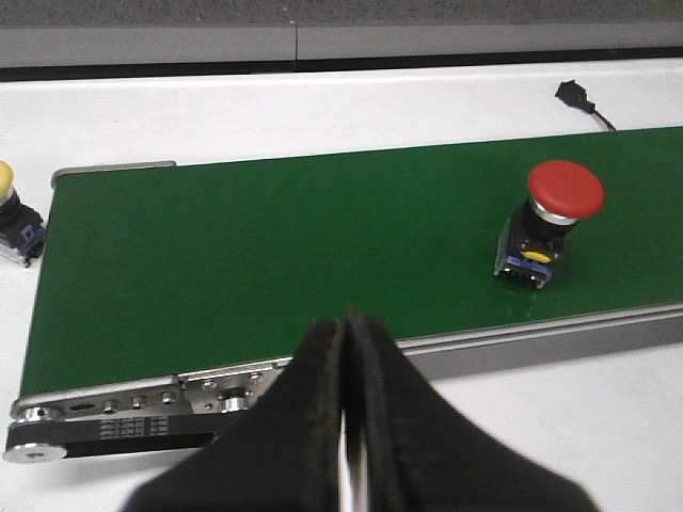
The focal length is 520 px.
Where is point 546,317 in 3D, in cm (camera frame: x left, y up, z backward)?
(-12.1, -5.0, -31.1)

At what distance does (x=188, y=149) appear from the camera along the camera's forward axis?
1.506ft

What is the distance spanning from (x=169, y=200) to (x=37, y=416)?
14.4 centimetres

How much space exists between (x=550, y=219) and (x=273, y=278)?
0.16 meters

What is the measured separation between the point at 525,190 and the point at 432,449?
33.1 centimetres

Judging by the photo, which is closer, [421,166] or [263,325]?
[263,325]

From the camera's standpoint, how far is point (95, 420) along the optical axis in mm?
262

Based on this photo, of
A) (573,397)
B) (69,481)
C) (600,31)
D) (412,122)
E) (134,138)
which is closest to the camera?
(69,481)

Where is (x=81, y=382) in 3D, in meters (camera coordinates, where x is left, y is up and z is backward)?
(0.132, -0.076, -0.268)

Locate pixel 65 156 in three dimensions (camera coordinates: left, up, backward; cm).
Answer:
(23.3, 6.4, -44.4)

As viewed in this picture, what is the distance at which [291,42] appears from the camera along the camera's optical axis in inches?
20.09

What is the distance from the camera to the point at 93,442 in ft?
0.85

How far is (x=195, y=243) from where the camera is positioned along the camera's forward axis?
32.4cm

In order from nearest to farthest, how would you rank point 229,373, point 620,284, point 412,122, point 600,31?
point 229,373, point 620,284, point 412,122, point 600,31

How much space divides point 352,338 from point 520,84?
0.51 m

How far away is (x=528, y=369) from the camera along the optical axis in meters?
0.37

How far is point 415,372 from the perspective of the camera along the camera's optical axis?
90mm

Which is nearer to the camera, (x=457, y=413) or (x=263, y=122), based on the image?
(x=457, y=413)

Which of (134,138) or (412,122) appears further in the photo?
(412,122)

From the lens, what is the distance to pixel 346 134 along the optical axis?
0.49 m

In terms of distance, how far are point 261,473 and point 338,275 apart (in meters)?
0.26

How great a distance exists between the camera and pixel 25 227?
1.200 ft

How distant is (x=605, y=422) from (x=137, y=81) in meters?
0.48
